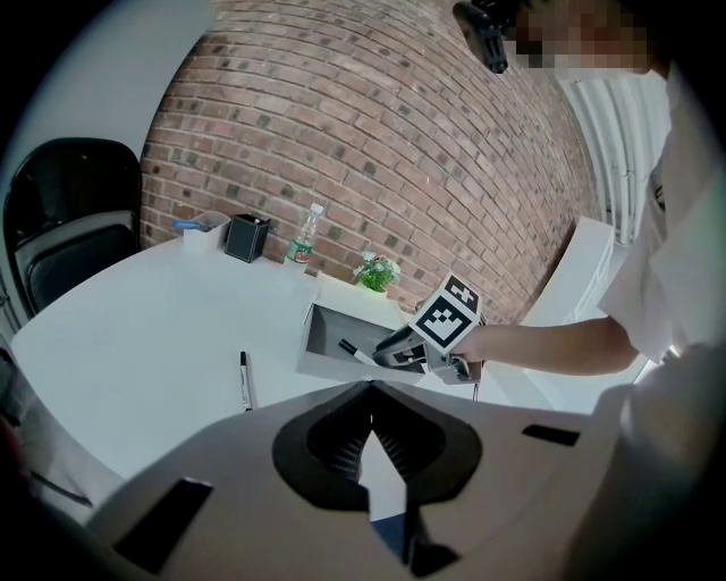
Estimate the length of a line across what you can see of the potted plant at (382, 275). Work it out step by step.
Real size ≈ 12.1 cm
Endpoints: (360, 266), (395, 281)
Size in the image = √((395 − 360)² + (281 − 266)²) = 38 px
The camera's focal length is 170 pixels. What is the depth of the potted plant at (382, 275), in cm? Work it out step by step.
Depth = focal length × real size / size in the image = 170 × 12.1 / 38 = 54.1 cm
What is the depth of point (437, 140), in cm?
44.8
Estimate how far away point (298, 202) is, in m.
0.48
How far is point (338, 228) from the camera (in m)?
0.55
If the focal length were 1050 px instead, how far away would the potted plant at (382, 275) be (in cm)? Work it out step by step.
Depth = focal length × real size / size in the image = 1050 × 12.1 / 38 = 334.3 cm
